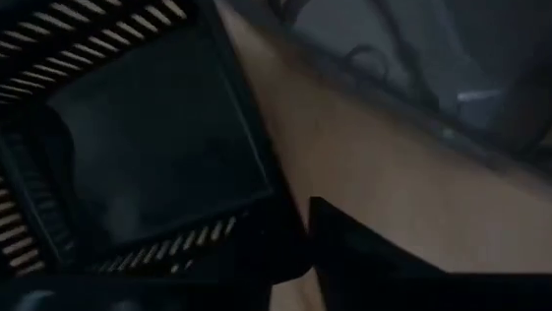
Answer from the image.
Which is the far one, the spot at pixel x=455, y=247 or the spot at pixel x=51, y=139? Answer in a sentence. -> Looking at the spot at pixel x=455, y=247 and the spot at pixel x=51, y=139, the one further back is the spot at pixel x=51, y=139.
Which of the spot at pixel x=82, y=234 or the spot at pixel x=357, y=227 is the shorter distance from the camera? Answer in a sentence. -> When the spot at pixel x=82, y=234 and the spot at pixel x=357, y=227 are compared by distance to the camera, the closer is the spot at pixel x=357, y=227.
Tell me if the spot at pixel x=504, y=32 is nearer to the camera than 3 inches. Write 1 for yes and 0 for no. -> 0
the depth at the spot at pixel x=529, y=31? Round it. Answer in a sentence. -> The spot at pixel x=529, y=31 has a depth from the camera of 5 inches.
Say how far the spot at pixel x=51, y=139 is from the spot at pixel x=504, y=32. Round it. Reply in plain English. -> Straight-line distance, the spot at pixel x=51, y=139 to the spot at pixel x=504, y=32: 9 inches.
